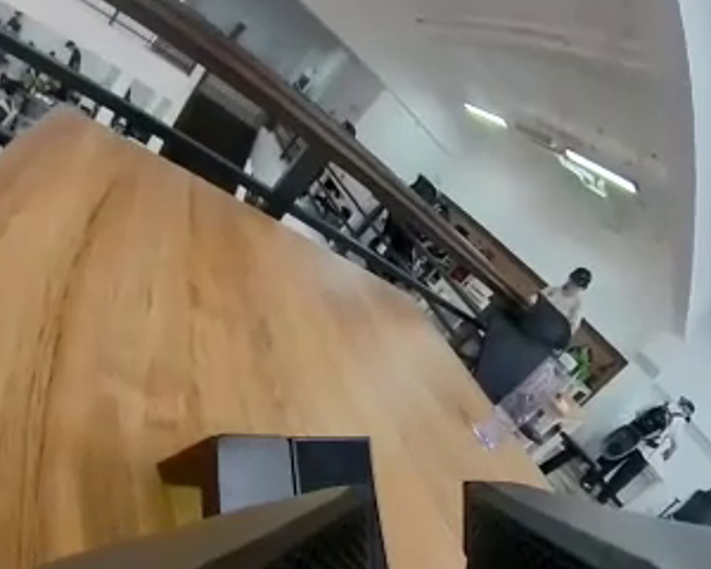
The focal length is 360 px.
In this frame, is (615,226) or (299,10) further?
(299,10)

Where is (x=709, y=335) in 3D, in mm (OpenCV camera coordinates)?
(4290, 566, 3036)

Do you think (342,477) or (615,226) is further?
(615,226)

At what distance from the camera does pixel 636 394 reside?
11.463 feet

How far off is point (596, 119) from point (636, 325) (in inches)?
110.11

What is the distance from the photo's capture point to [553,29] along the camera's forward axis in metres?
3.152

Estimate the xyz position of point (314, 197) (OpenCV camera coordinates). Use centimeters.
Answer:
(-46.4, -94.6, 393.3)

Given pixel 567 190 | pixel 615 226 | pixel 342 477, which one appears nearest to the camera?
pixel 342 477

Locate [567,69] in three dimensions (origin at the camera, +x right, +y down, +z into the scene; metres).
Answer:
(2.379, -2.621, 3.431)

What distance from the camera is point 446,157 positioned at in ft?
20.775

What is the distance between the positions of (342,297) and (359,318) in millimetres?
57

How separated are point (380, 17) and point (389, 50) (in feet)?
1.904

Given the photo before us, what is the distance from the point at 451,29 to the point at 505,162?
7.610 feet

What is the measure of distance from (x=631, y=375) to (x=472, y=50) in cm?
526.3

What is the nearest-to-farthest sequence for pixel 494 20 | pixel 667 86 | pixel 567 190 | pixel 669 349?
pixel 667 86
pixel 669 349
pixel 494 20
pixel 567 190

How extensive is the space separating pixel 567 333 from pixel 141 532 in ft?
5.546

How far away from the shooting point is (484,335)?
4.544 feet

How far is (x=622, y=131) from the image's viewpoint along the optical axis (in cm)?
342.3

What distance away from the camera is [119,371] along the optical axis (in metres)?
0.267

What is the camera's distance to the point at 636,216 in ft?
13.151

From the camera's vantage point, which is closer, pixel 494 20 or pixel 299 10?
pixel 494 20

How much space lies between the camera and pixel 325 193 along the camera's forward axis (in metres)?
3.946

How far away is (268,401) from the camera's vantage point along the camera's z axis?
1.164ft
